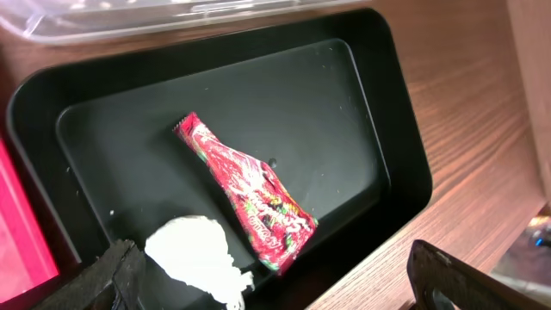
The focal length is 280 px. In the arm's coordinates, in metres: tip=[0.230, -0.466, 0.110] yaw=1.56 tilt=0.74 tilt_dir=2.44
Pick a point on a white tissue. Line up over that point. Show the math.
White tissue: pixel (186, 246)
Going straight down, the gripper lands at: (200, 219)
Error right in the picture ≈ -0.009 m
Error up in the picture ≈ -0.015 m
Picture right, in the arm's axes = (cos(yaw), sin(yaw)) = (cos(1.56), sin(1.56)) = (0.011, 1.000)
Picture up, in the arm's axes = (-sin(yaw), cos(yaw)) = (-1.000, 0.011)
Move = error right × picture right + error up × picture up = -0.009 × (0.011, 1.000) + (-0.015) × (-1.000, 0.011) = (0.015, -0.009) m
Target = tip + move = (0.230, -0.466) + (0.015, -0.009) = (0.245, -0.475) m
Distance to move = √(0.015² + (-0.009)²) = 0.017 m
Lined up already (within 0.02 m)? 0.017 < 0.02, so yes
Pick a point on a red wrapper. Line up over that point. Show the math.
Red wrapper: pixel (278, 225)
Going straight down, the gripper lands at: (200, 219)
Error right in the picture ≈ 0.056 m
Error up in the picture ≈ -0.006 m
Picture right, in the arm's axes = (cos(yaw), sin(yaw)) = (cos(1.56), sin(1.56)) = (0.011, 1.000)
Picture up, in the arm's axes = (-sin(yaw), cos(yaw)) = (-1.000, 0.011)
Move = error right × picture right + error up × picture up = 0.056 × (0.011, 1.000) + (-0.006) × (-1.000, 0.011) = (0.007, 0.056) m
Target = tip + move = (0.230, -0.466) + (0.007, 0.056) = (0.237, -0.410) m
Distance to move = √(0.007² + 0.056²) = 0.056 m
Lined up already (within 0.02 m)? 0.056 ≥ 0.02, so no
